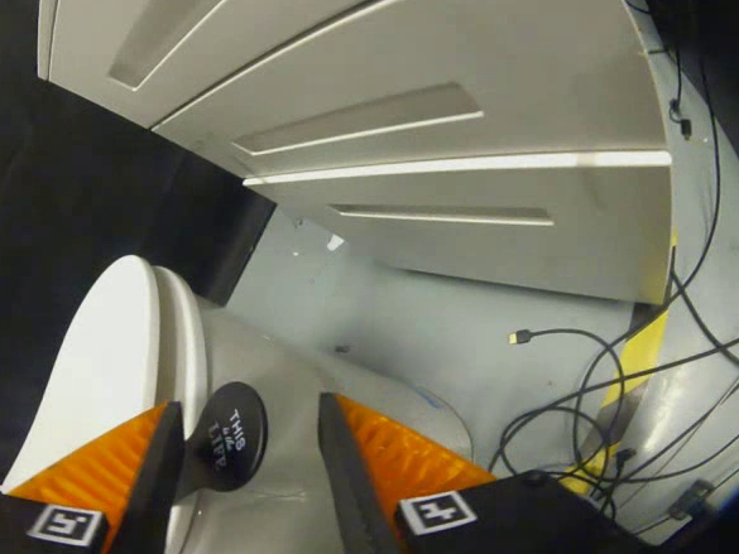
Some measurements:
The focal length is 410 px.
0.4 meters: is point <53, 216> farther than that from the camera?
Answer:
Yep.
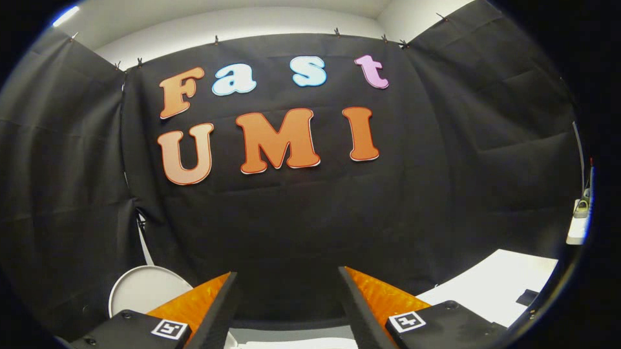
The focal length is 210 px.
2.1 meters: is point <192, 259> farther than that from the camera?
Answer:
Nope.
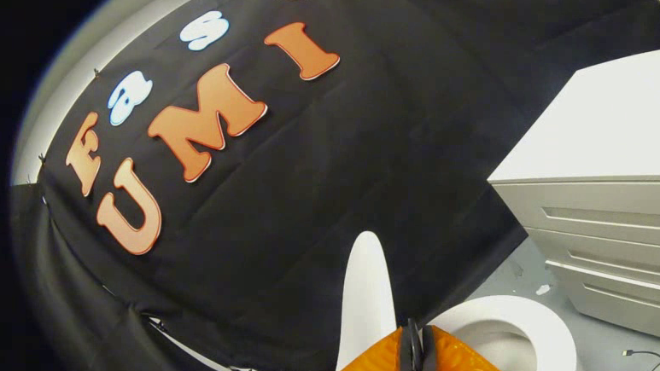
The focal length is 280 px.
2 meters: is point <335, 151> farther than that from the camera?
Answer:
Nope.
